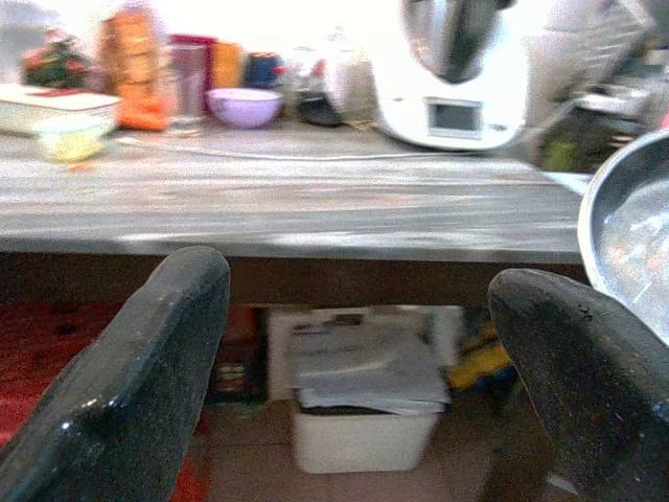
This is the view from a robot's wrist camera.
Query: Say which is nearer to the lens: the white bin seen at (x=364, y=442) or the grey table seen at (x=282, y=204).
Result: The grey table.
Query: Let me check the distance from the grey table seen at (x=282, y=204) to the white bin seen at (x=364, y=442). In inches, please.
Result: 23.9 inches.
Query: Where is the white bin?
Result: On the floor, under the table.
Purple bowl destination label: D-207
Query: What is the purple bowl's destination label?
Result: The purple bowl's destination label is D-207.
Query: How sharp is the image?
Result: Blurry and grainy.
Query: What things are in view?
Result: A grey table, a purple bowl, a white kitchen appliance, a white bin, a round metallic-looking item and two black gripper fingers are in view.
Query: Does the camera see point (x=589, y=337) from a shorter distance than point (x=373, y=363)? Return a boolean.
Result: True
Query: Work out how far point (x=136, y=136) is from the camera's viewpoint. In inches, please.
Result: 26.6 inches.
